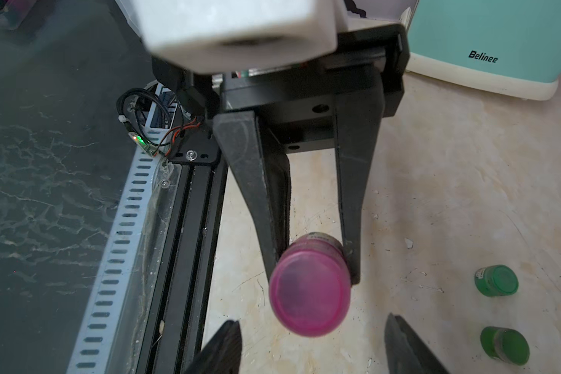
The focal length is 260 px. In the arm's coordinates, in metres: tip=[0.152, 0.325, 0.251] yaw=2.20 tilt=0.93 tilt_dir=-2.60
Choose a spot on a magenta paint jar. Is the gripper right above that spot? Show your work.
Magenta paint jar: at (311, 278)
Going straight down, the gripper lands at: (311, 332)
Offset right in the picture ~ -0.001 m
Offset up in the picture ~ 0.018 m
Picture right, in the arm's axes = (cos(yaw), sin(yaw)) = (cos(2.20), sin(2.20)) = (-0.589, 0.808)
Picture up, in the arm's axes = (-sin(yaw), cos(yaw)) = (-0.808, -0.589)
Move = offset right * picture right + offset up * picture up = -0.001 * (-0.589, 0.808) + 0.018 * (-0.808, -0.589) = (-0.014, -0.011) m
New position = tip + move = (0.152, 0.325) + (-0.014, -0.011) = (0.138, 0.314) m
Length of the move = sqrt((-0.014)**2 + (-0.011)**2) = 0.018 m
Lined up (within 0.02 m)? 0.018 < 0.02, so yes
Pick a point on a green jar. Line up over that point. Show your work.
Green jar: at (497, 283)
Going straight down, the gripper lands at: (311, 332)
Offset right in the picture ~ 0.248 m
Offset up in the picture ~ 0.047 m
Picture right, in the arm's axes = (cos(yaw), sin(yaw)) = (cos(2.20), sin(2.20)) = (-0.589, 0.808)
Picture up, in the arm's axes = (-sin(yaw), cos(yaw)) = (-0.808, -0.589)
Move = offset right * picture right + offset up * picture up = 0.248 * (-0.589, 0.808) + 0.047 * (-0.808, -0.589) = (-0.184, 0.173) m
New position = tip + move = (0.152, 0.325) + (-0.184, 0.173) = (-0.032, 0.498) m
Length of the move = sqrt((-0.184)**2 + 0.173**2) = 0.253 m
Lined up before moving (within 0.02 m)? 0.253 >= 0.02, so no
